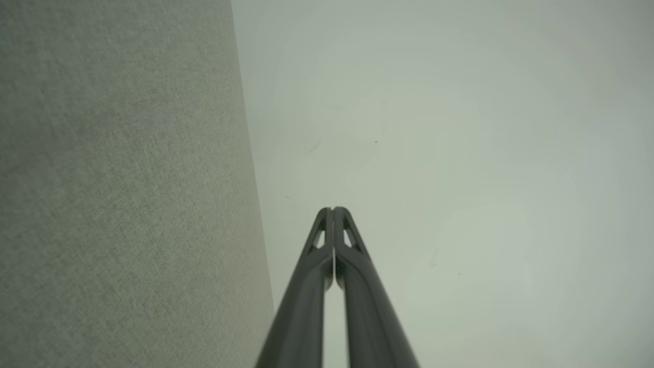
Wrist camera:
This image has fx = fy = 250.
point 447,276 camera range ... 29 inches
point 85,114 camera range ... 5 inches
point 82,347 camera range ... 4 inches
